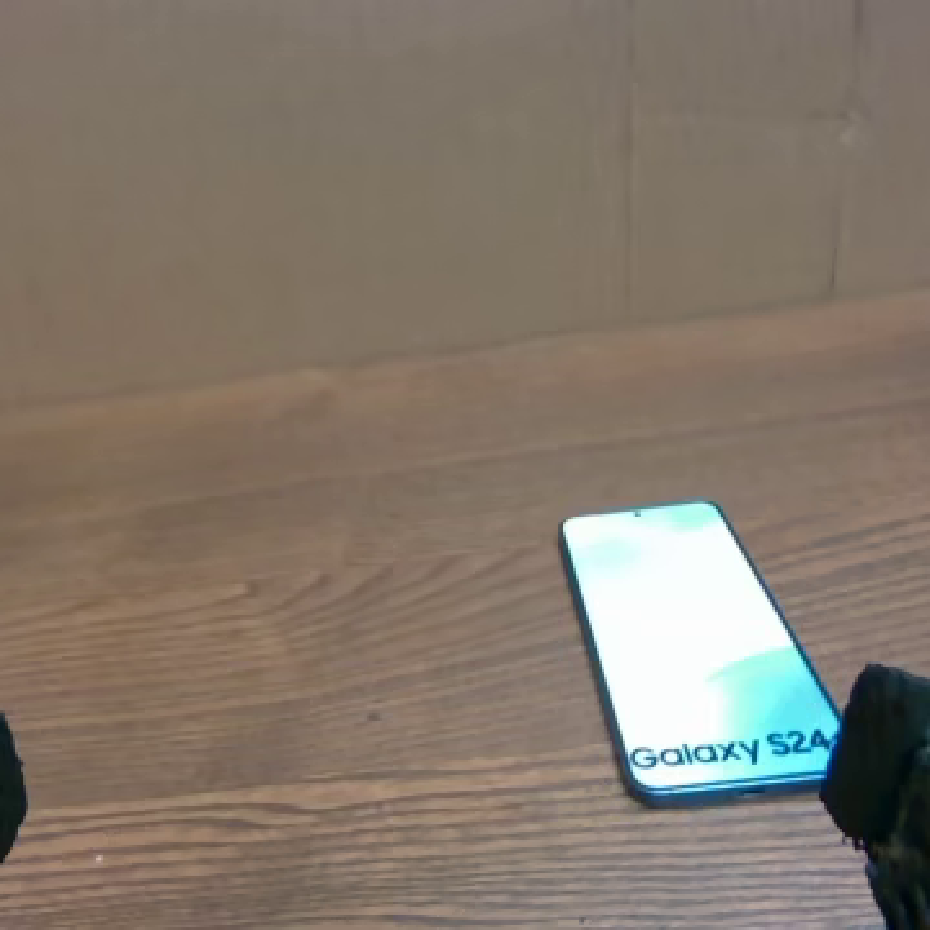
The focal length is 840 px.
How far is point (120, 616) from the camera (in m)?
0.40
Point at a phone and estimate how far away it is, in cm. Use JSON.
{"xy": [722, 714], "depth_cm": 28.8}
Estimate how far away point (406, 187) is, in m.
0.56
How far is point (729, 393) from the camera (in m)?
0.50
